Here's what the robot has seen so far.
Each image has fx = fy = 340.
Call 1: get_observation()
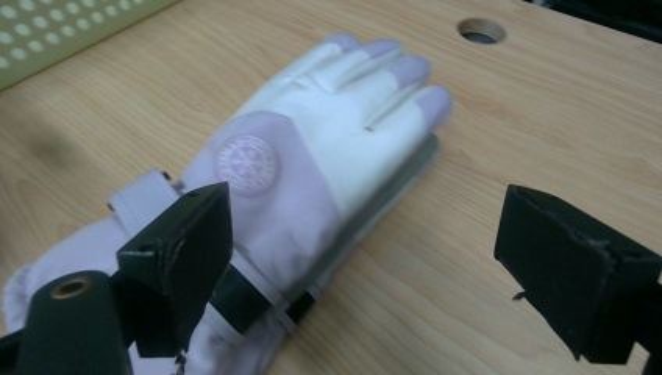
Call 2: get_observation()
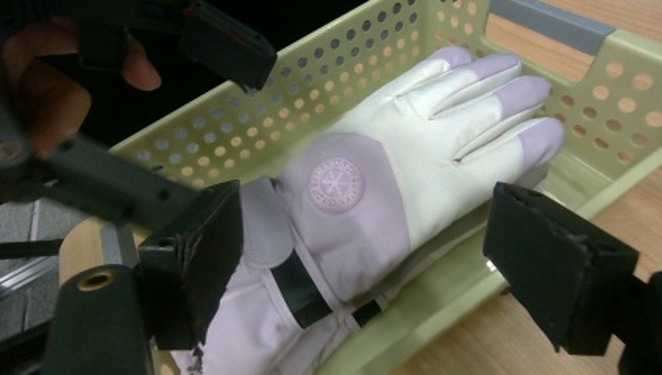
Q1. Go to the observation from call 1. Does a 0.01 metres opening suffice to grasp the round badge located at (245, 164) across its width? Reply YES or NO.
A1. NO

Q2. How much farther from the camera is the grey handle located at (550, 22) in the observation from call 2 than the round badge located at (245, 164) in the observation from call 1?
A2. 0.032 metres

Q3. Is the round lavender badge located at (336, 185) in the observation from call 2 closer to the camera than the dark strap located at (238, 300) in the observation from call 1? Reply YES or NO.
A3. NO

